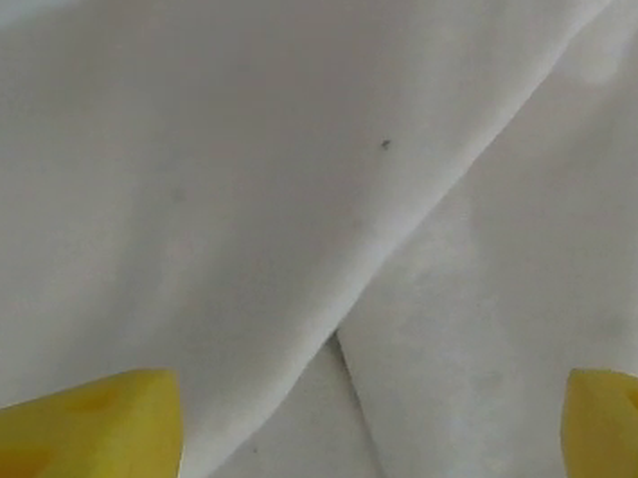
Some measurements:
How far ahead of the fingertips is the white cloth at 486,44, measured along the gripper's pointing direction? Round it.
8 cm
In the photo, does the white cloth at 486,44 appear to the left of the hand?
no
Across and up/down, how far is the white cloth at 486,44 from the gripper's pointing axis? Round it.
2 cm to the right, then 3 cm up
